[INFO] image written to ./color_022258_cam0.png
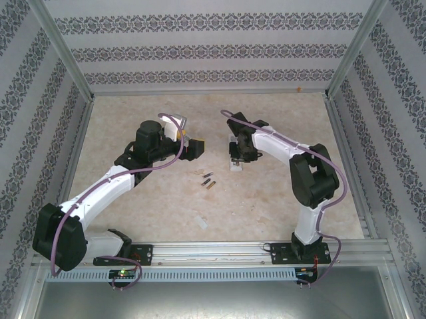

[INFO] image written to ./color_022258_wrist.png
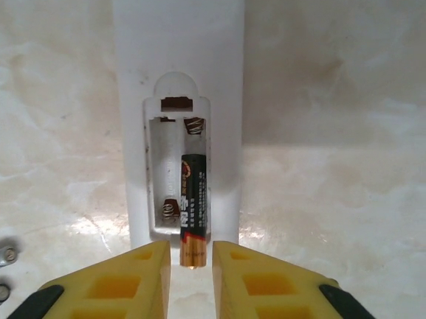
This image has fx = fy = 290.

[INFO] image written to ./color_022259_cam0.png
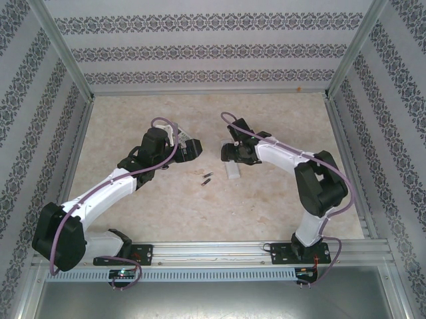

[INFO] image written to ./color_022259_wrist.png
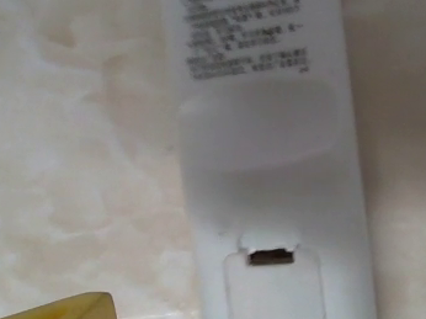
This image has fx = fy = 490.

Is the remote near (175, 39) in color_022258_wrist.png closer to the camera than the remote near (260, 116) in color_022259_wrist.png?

Yep

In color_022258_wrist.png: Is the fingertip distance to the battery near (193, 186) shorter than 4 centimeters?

Yep

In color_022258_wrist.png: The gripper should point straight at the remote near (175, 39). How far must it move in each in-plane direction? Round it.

Left 1 centimeter, up 6 centimeters

